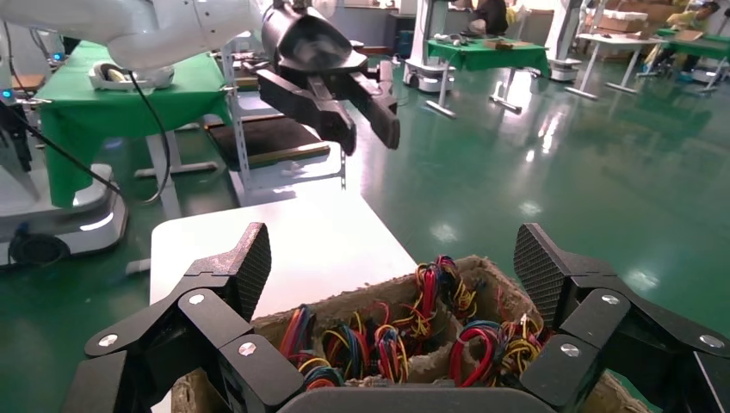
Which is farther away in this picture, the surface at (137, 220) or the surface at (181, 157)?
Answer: As for the surface at (137, 220) and the surface at (181, 157), the farther away is the surface at (181, 157).
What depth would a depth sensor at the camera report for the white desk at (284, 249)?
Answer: The camera is separated from the white desk at (284, 249) by 94 centimeters.
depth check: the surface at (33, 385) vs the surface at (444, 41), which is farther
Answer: Of the surface at (33, 385) and the surface at (444, 41), the one sitting further away is the surface at (444, 41).
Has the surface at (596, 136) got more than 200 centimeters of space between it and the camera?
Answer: Yes.
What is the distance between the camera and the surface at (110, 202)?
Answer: The surface at (110, 202) appears at a camera distance of 182 centimeters.
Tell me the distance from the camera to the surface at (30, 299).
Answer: The surface at (30, 299) has a depth from the camera of 153 centimeters.
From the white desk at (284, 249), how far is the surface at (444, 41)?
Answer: From the white desk at (284, 249) to the surface at (444, 41) it is 370 centimeters.
